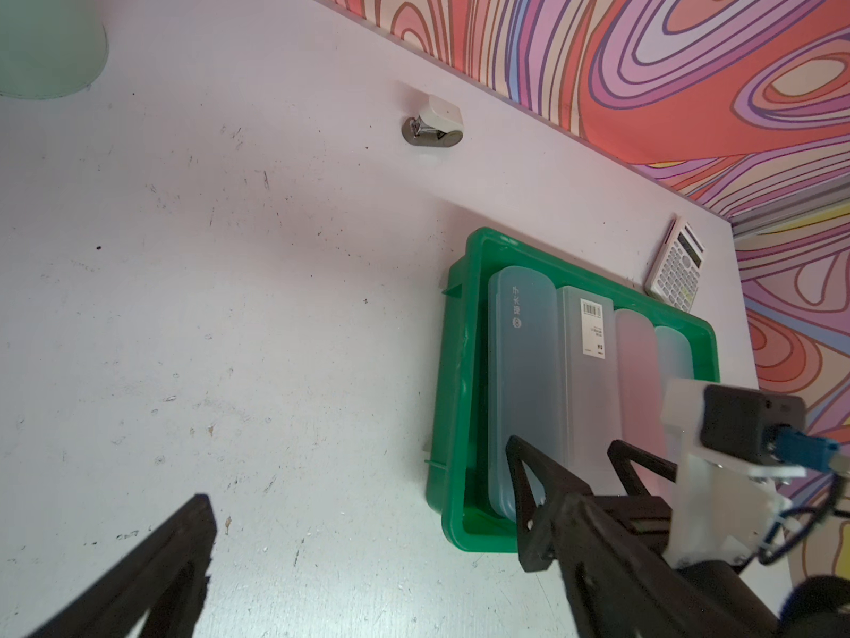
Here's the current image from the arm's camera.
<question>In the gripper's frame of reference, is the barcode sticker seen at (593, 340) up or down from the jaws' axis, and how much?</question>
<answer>108 mm down.</answer>
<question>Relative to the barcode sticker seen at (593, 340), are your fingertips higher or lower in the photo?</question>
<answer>Lower.</answer>
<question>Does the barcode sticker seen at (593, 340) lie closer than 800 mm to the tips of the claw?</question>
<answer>Yes.</answer>
